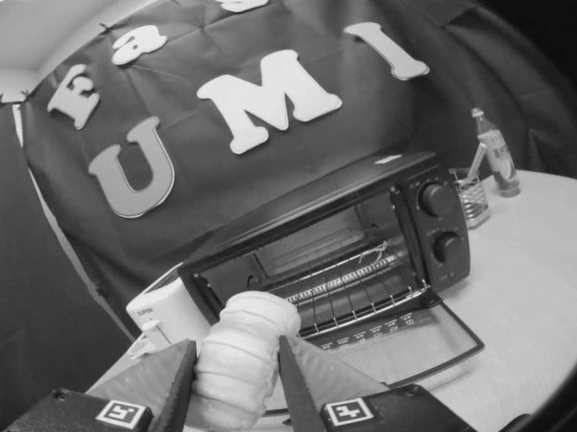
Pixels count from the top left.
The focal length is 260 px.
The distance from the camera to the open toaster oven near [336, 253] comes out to 42.4 centimetres.
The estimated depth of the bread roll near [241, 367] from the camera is 10.2 centimetres.
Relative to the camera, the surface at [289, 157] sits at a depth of 65.8 centimetres.
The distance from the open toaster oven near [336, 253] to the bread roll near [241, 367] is 33.8 centimetres.
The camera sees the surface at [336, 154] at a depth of 64.3 centimetres.
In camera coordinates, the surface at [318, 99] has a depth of 64.9 centimetres.
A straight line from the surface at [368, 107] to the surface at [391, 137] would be 11.2 centimetres long.
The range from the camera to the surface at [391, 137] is 62.6 centimetres.
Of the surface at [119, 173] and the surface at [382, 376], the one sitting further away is the surface at [119, 173].
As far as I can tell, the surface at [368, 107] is 62.7 centimetres from the camera.
